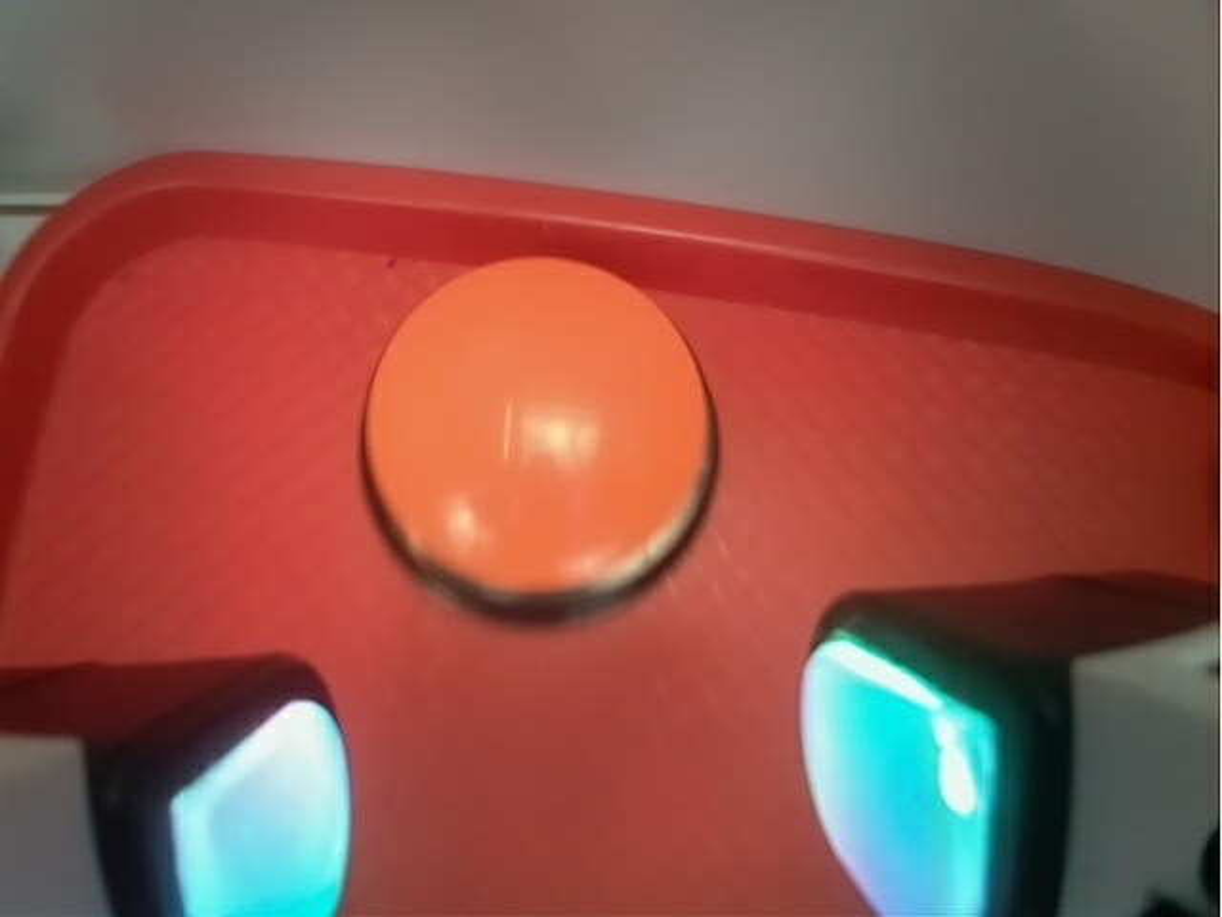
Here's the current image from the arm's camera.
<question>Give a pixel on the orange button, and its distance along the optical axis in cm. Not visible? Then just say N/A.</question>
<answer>535,428, 13 cm</answer>
